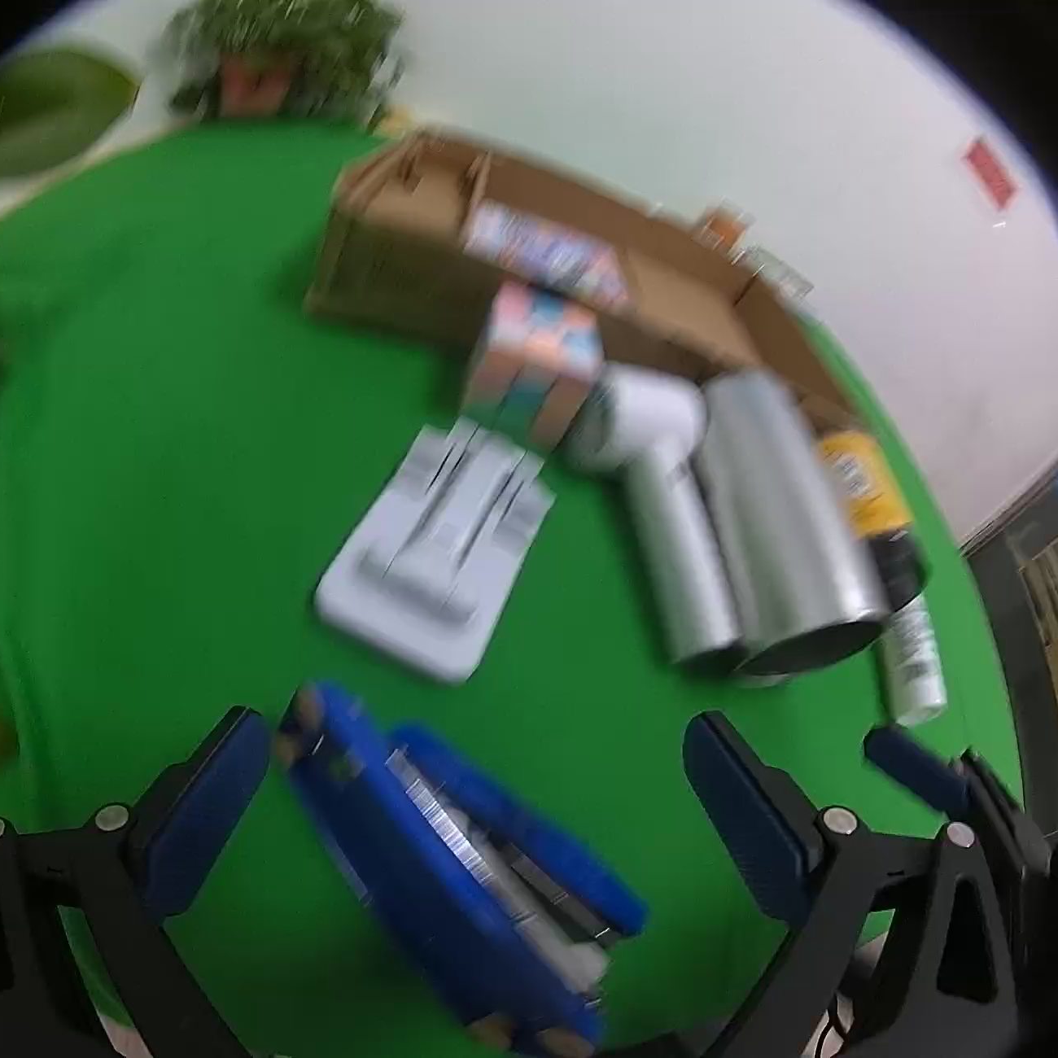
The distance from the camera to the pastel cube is 22.7 centimetres.
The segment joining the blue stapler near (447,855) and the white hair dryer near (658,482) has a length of 19.5 centimetres.
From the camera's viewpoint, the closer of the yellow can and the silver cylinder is the silver cylinder.
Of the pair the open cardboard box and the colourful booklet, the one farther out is the colourful booklet.
